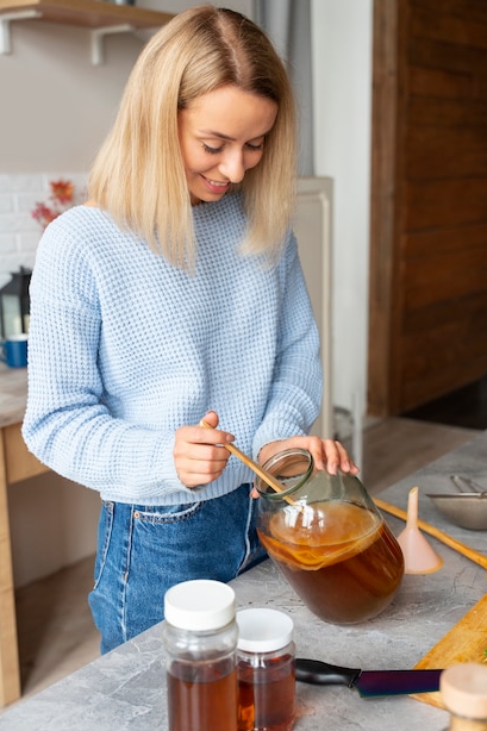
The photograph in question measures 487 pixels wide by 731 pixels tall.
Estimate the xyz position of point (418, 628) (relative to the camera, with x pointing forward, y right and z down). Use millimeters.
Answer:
(987, 201, 302)

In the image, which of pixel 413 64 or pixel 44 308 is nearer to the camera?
pixel 44 308

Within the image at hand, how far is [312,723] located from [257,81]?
0.79m

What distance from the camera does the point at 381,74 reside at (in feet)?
13.7

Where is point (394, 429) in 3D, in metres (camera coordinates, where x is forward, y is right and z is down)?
(4.42, 0.78, 0.33)

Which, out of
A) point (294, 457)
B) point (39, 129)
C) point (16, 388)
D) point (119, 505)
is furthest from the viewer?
point (39, 129)

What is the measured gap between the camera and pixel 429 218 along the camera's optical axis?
4.62 metres

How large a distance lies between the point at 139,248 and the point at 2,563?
1163mm

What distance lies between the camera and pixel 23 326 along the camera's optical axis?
2.46 m

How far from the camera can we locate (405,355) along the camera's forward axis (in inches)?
182

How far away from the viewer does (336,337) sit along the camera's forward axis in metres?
4.57

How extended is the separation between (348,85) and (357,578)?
372cm

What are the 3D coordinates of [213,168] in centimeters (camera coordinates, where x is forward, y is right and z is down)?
(118, -4, -27)

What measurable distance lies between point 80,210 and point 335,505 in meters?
0.54

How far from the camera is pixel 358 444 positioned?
3155mm

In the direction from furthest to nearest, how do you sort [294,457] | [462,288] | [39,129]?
[462,288] → [39,129] → [294,457]

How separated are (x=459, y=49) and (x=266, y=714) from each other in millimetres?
4464

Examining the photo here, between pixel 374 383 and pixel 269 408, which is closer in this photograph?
pixel 269 408

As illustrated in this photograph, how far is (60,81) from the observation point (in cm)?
273

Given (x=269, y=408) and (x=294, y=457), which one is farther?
(x=269, y=408)

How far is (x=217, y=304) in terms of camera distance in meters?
1.26

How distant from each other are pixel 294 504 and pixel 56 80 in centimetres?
219

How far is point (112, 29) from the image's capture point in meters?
2.75
